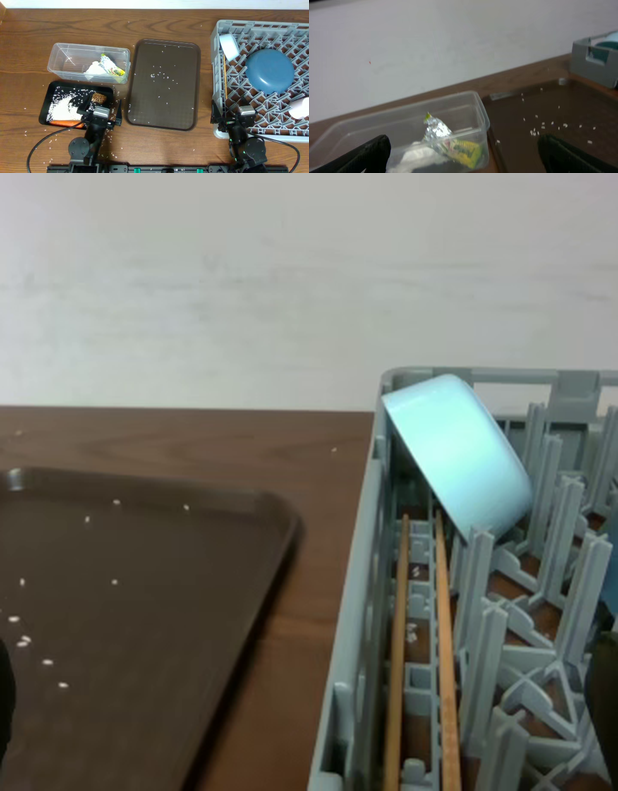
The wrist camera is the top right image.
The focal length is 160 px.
Q: In 3D, how far are the fingertips from the tub near <372, 129>?
A. 25.6 inches
B. 47.8 inches
C. 7.4 inches
D. 13.8 inches
A: D
